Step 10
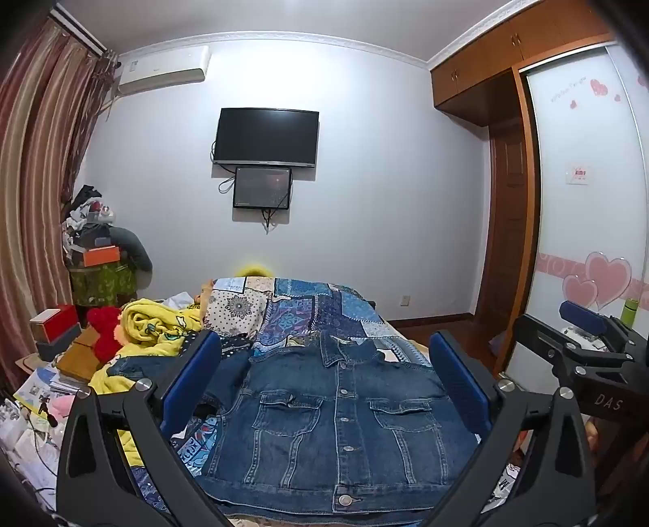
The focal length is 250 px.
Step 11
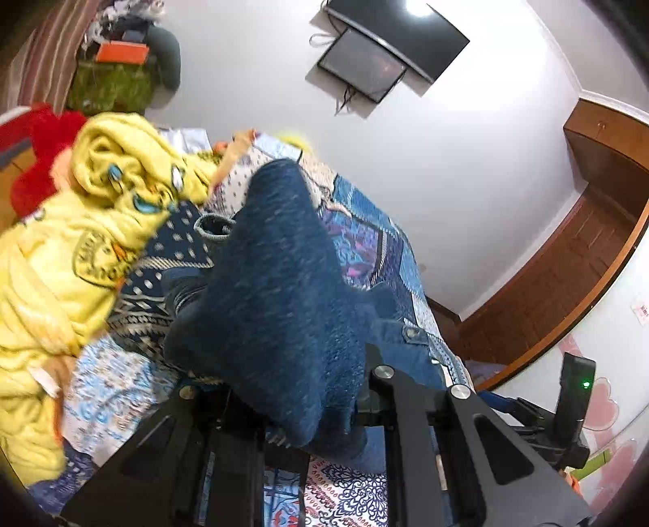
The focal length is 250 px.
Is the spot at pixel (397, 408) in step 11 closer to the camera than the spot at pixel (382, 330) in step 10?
Yes.
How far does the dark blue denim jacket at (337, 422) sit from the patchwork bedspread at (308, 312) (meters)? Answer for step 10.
~0.55 m.
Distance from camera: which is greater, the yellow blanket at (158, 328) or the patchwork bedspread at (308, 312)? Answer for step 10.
The patchwork bedspread.
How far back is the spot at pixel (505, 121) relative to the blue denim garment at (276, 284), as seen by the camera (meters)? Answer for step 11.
~1.09 m.
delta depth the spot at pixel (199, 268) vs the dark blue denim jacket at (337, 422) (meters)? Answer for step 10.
~1.34 m.
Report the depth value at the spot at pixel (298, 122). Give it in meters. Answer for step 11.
~1.24 m.
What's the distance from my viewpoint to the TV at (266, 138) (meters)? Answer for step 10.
~1.58 m.
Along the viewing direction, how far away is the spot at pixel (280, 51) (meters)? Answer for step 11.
~0.97 m.
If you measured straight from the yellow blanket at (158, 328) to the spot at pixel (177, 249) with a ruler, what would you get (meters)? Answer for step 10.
~1.25 m.
